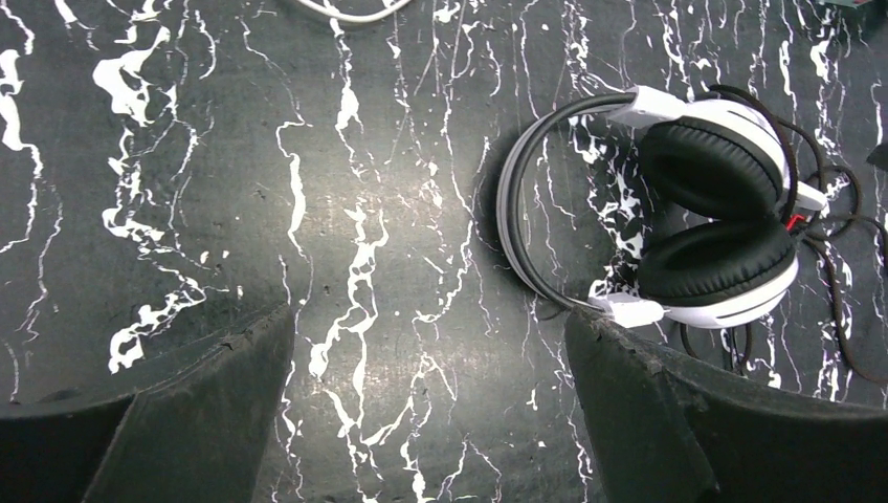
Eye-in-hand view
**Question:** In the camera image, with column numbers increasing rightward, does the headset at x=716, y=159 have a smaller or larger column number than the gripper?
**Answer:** larger

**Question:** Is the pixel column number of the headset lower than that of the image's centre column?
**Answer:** no

